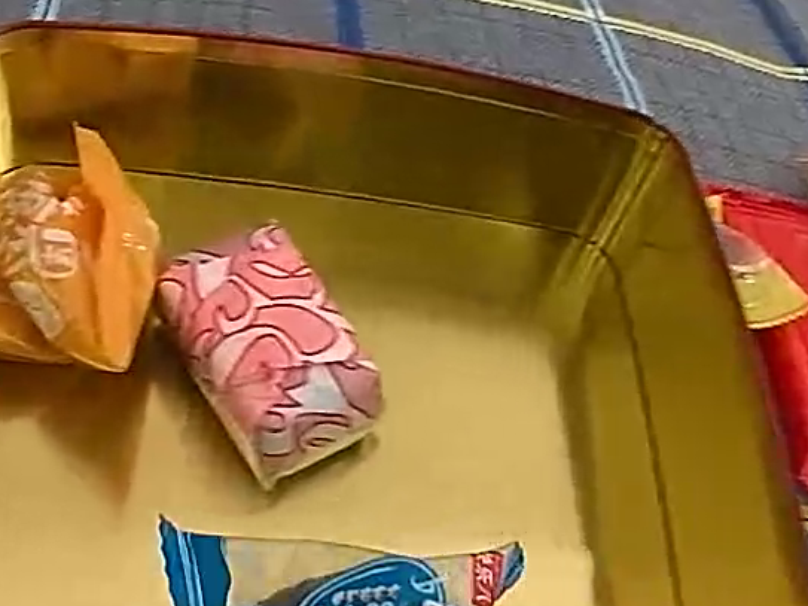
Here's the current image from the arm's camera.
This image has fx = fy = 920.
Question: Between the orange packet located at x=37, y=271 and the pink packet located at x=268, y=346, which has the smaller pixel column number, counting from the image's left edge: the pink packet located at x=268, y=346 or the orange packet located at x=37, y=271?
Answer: the orange packet

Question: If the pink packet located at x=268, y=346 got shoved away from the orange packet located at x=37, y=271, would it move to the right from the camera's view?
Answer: yes

